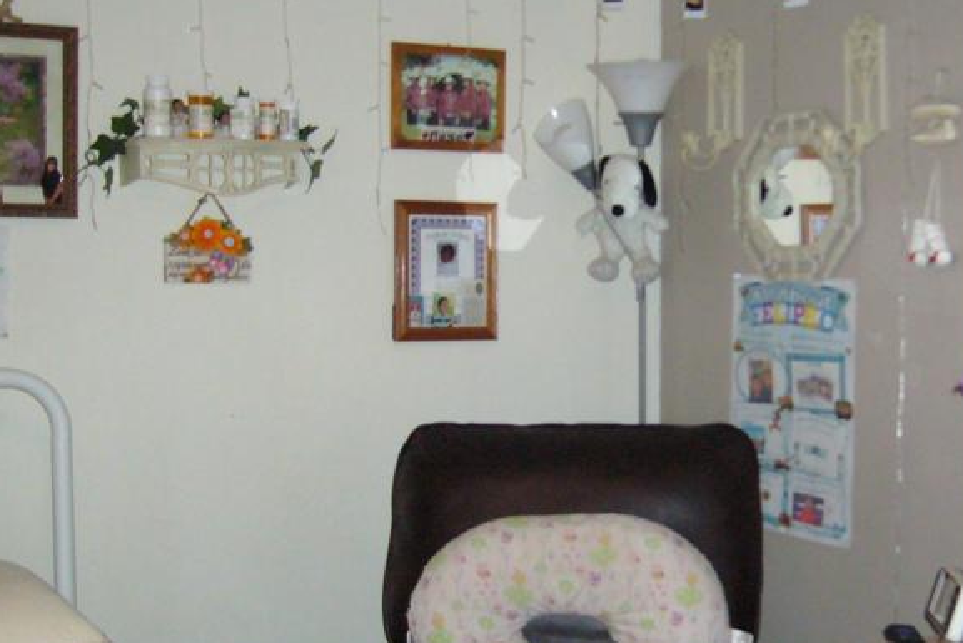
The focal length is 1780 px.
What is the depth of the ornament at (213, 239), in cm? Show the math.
Opposite edges: (162, 240), (252, 241)
Actual size ≈ 18.8 cm
Size in pixels = √((252 − 162)² + (241 − 240)²) = 90 px
Depth = focal length × actual size / size in pixels = 1780 × 18.8 / 90 = 371.8 cm
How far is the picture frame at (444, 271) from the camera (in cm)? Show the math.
Opposite edges: (444, 201), (444, 341)
Actual size ≈ 31.9 cm
Size in pixels = 341 − 201 = 140 px
Depth = focal length × actual size / size in pixels = 1780 × 31.9 / 140 = 405.6 cm
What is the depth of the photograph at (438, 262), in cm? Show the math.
Opposite edges: (445, 201), (445, 341)
Actual size ≈ 31.9 cm
Size in pixels = 341 − 201 = 140 px
Depth = focal length × actual size / size in pixels = 1780 × 31.9 / 140 = 405.6 cm
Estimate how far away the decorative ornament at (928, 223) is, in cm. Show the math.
Opposite edges: (935, 165), (950, 265)
Actual size ≈ 20.2 cm
Size in pixels = √((950 − 935)² + (265 − 165)²) = 101 px
Depth = focal length × actual size / size in pixels = 1780 × 20.2 / 101 = 356.0 cm
